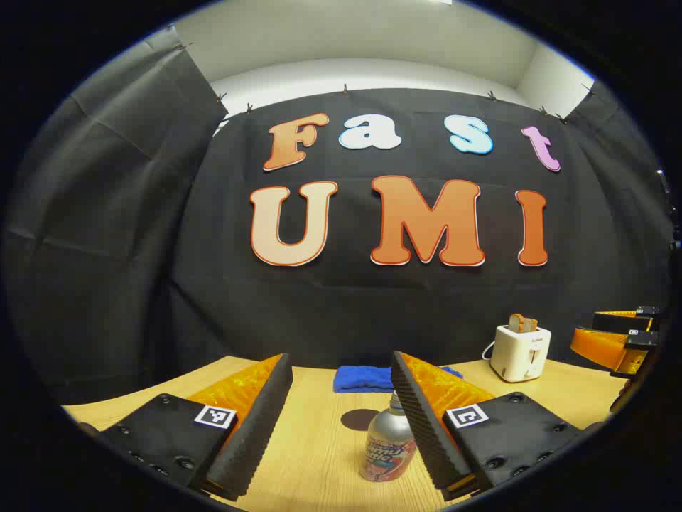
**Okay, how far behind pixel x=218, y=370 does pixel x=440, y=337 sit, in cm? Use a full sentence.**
The extra depth of pixel x=440, y=337 over pixel x=218, y=370 is 10.8 centimetres.

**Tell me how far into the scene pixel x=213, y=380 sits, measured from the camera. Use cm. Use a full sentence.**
Pixel x=213, y=380 appears at a camera distance of 41.6 centimetres.

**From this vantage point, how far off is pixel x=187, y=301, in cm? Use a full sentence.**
Looking through the camera, pixel x=187, y=301 is about 61.6 centimetres away.

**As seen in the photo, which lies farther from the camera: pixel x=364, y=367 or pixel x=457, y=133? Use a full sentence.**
Of pixel x=364, y=367 and pixel x=457, y=133, the one farther from the camera is pixel x=457, y=133.

